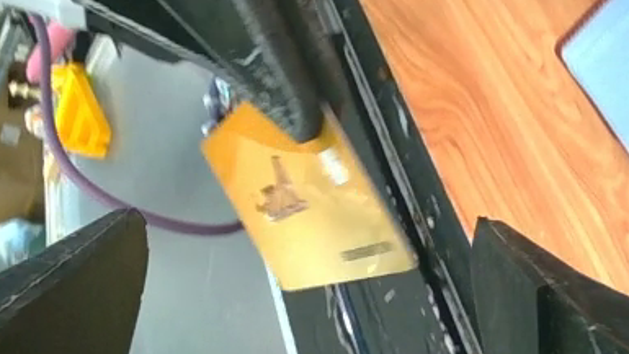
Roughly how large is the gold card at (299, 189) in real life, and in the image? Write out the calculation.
True size ≈ 5.1 cm
Edge pixels: (249, 104), (353, 280)
Size in the image = √((353 - 249)² + (280 - 104)²) = 204 px
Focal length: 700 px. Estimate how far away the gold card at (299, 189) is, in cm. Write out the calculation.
Distance from the camera = focal length · true size / size in the image = 700 · 5.1 / 204 = 17.5 cm
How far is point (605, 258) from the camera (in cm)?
29.0
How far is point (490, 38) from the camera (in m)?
0.36
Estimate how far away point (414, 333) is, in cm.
37.0
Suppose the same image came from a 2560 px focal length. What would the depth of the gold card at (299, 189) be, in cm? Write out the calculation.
Distance from the camera = focal length · true size / size in the image = 2560 · 5.1 / 204 = 64.0 cm
